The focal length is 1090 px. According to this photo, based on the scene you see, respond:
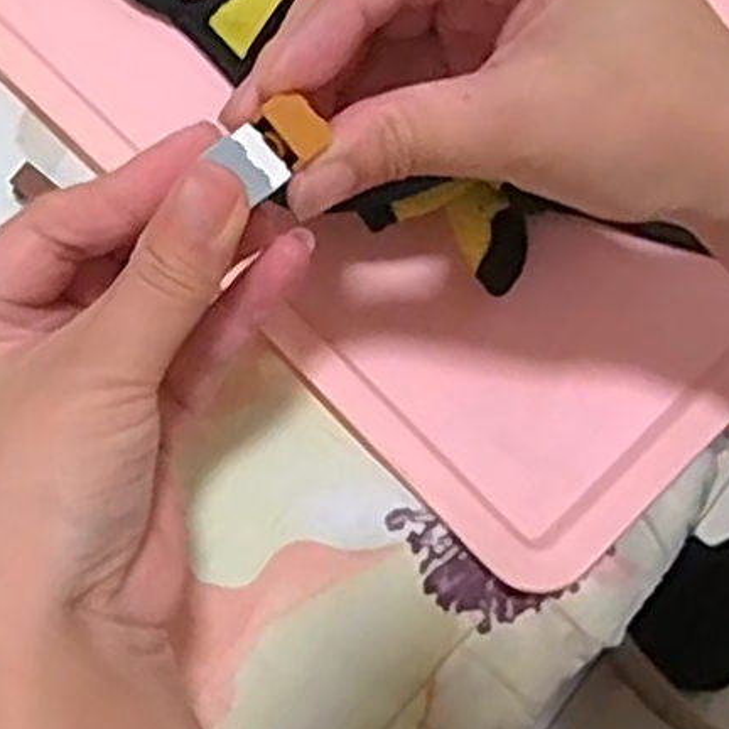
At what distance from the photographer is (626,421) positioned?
357 millimetres

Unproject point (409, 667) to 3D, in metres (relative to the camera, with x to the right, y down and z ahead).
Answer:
(0.013, 0.093, 0.338)

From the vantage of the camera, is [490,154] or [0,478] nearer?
[0,478]

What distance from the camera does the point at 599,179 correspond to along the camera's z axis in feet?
0.85

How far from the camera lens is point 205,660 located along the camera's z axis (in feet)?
1.07

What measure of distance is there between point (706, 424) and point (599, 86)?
14.6 cm

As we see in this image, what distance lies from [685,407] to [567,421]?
0.120 ft

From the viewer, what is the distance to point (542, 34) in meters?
0.25

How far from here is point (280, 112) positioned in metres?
0.25

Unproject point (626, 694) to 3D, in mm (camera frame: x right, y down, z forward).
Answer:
(184, 234, 797)

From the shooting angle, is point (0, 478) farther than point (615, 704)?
No

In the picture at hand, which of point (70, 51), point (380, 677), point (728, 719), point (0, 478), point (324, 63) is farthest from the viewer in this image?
point (728, 719)

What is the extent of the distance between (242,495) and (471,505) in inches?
2.81

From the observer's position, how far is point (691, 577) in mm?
755

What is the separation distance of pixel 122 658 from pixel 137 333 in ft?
0.24

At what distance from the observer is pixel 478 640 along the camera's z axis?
346 millimetres

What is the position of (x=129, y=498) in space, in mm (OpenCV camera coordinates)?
(-51, 29, 233)

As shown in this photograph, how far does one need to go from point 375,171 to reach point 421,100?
0.02 m

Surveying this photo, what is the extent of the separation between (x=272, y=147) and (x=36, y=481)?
0.306ft

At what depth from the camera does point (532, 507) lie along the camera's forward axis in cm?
35.0

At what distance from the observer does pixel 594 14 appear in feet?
0.81

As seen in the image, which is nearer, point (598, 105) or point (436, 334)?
point (598, 105)

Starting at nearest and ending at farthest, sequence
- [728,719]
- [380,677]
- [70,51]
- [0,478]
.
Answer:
[0,478] → [380,677] → [70,51] → [728,719]
